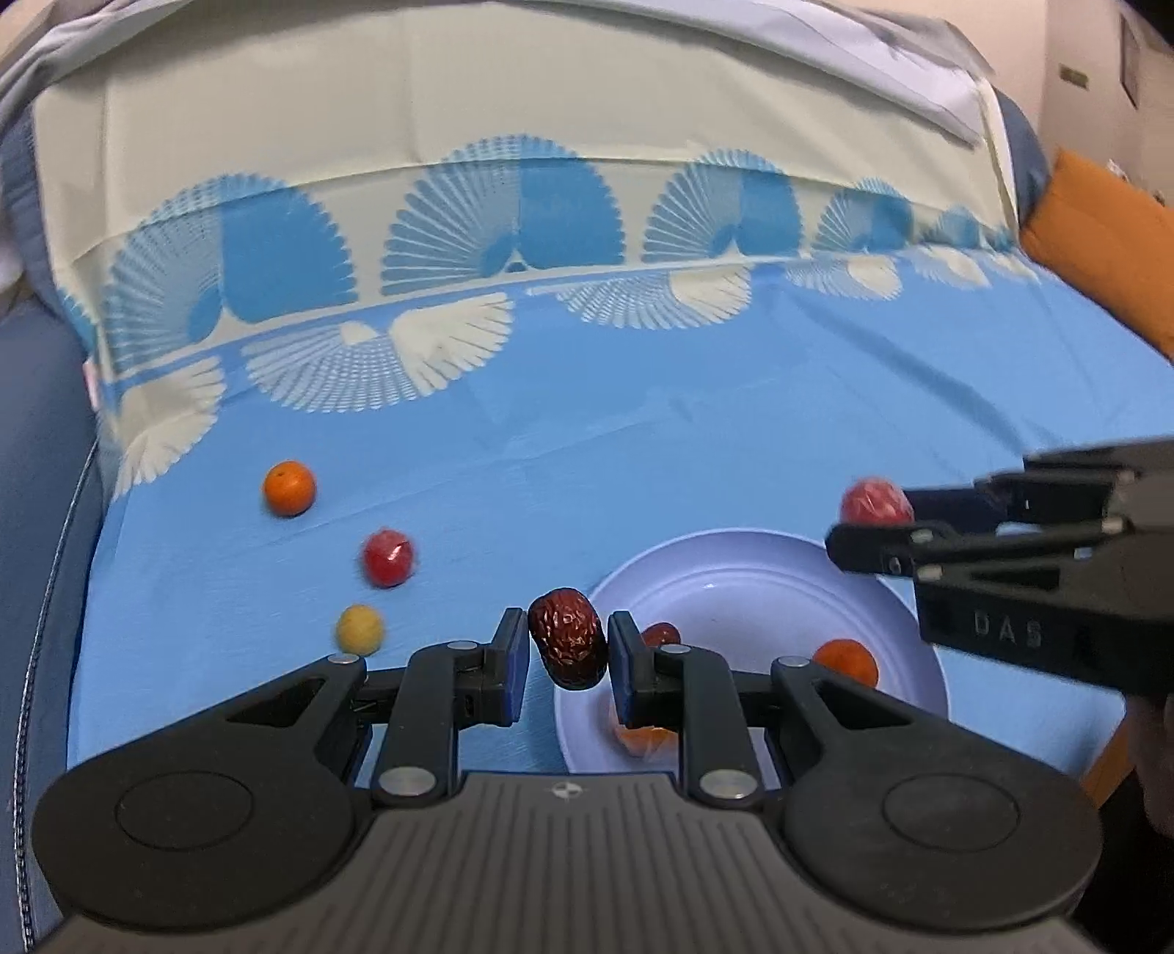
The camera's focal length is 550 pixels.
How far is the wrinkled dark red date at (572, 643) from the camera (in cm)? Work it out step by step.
Physical size: about 2.9 cm
Edges: (549, 592), (591, 686)
Apparent size = sqrt((591 - 549)^2 + (686 - 592)^2) = 103 px
Distance from the camera = focal length * physical size / apparent size = 550 * 2.9 / 103 = 15.5 cm
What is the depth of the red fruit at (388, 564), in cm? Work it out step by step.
Physical size: about 3.4 cm
Edges: (388, 529), (388, 587)
Apparent size = 587 - 529 = 58 px
Distance from the camera = focal length * physical size / apparent size = 550 * 3.4 / 58 = 32.2 cm
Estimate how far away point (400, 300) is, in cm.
51.7
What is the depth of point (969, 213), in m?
0.799
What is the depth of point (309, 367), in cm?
46.8
